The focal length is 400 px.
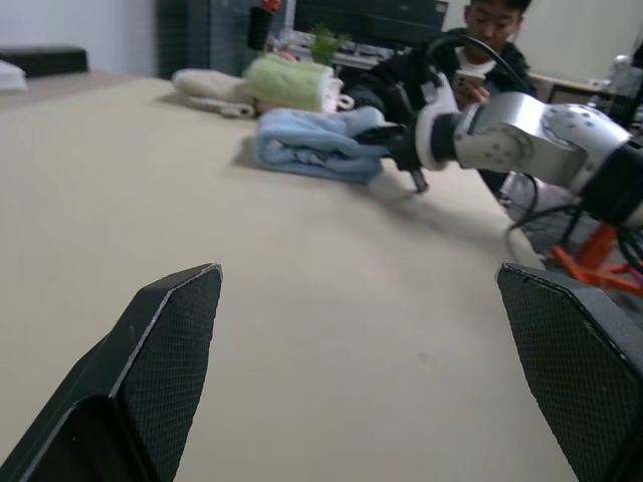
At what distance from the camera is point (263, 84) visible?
1.936ft

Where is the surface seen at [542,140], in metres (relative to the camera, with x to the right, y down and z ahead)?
(0.183, -0.084, 0.326)

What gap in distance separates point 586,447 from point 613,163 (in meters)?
0.316

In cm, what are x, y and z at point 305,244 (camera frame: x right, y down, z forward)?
(-1.1, 0.3, 29.3)

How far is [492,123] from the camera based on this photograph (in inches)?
13.46

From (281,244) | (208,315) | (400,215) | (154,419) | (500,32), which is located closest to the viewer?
(154,419)

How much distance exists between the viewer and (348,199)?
0.388 meters

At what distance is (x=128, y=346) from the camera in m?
0.063

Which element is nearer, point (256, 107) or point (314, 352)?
point (314, 352)

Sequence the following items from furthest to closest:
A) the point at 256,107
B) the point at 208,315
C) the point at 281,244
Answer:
the point at 256,107, the point at 281,244, the point at 208,315

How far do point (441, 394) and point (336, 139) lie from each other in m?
0.307

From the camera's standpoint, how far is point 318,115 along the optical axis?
480 mm

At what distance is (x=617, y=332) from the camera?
64 millimetres

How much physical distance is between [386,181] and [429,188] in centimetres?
5.0

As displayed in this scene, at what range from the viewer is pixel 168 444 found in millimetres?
69

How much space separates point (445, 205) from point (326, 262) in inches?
7.85

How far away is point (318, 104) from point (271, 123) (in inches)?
7.01

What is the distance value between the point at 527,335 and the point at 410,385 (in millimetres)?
117

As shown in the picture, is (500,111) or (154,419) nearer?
(154,419)

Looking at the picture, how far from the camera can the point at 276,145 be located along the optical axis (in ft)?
1.402

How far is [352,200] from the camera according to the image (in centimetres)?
38.8

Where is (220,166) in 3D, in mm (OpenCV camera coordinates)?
(-105, -78, 413)

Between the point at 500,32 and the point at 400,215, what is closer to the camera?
the point at 400,215
